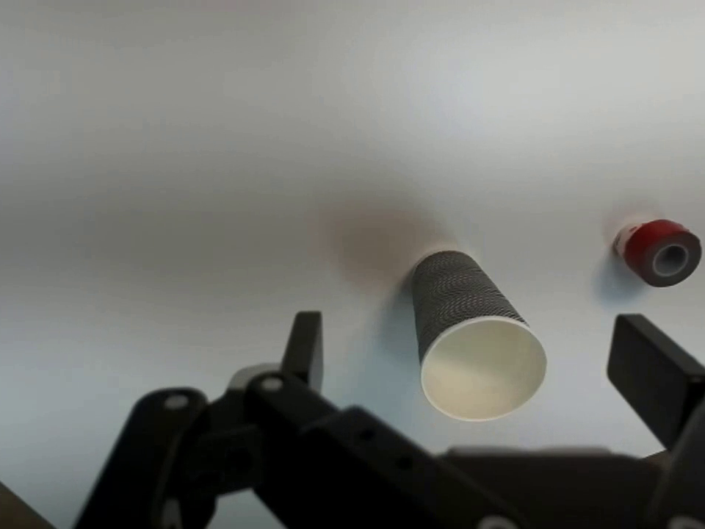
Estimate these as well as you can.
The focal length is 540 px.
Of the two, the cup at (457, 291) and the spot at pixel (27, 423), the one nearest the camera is the cup at (457, 291).
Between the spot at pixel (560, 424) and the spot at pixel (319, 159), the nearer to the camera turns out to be the spot at pixel (319, 159).
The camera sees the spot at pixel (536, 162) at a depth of 44.0 centimetres.
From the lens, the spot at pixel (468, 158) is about 43.5 centimetres away.
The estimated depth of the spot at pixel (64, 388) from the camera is 51.4 centimetres.
